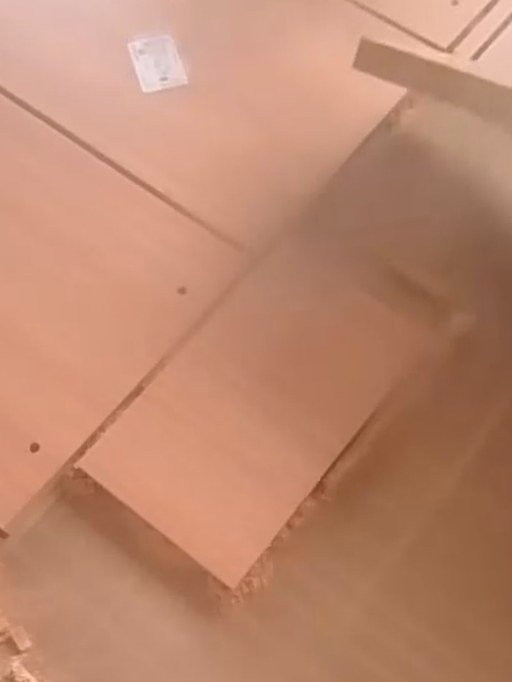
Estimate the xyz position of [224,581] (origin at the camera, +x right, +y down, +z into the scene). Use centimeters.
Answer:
(-2.1, 15.9, 42.7)

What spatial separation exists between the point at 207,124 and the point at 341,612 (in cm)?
41.7

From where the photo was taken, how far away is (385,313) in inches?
20.28

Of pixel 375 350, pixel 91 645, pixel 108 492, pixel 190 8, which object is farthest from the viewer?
pixel 190 8

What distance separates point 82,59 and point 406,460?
0.44m

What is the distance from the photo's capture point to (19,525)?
1.438ft

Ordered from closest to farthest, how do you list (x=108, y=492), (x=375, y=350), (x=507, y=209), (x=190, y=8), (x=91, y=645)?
(x=91, y=645) < (x=108, y=492) < (x=375, y=350) < (x=507, y=209) < (x=190, y=8)

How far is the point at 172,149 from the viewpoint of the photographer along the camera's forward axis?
0.60 meters

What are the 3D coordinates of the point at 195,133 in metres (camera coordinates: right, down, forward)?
(-0.053, -0.171, 0.609)

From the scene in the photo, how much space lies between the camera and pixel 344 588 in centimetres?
43.4

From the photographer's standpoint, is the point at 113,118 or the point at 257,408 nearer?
the point at 257,408

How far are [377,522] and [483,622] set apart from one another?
0.09m

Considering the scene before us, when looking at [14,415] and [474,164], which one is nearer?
[14,415]

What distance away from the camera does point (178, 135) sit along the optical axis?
0.61 meters

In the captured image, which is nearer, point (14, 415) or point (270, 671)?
point (270, 671)

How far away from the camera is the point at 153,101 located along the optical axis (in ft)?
2.04

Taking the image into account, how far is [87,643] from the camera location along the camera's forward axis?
40.7 cm

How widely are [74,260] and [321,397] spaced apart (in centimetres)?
21.1

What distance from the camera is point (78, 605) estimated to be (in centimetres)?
41.8

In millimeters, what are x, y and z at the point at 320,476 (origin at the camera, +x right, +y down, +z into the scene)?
(44, 95, 463)

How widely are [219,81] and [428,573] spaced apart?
448mm

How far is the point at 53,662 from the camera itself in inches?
15.78

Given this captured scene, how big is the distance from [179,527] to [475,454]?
21.5 cm
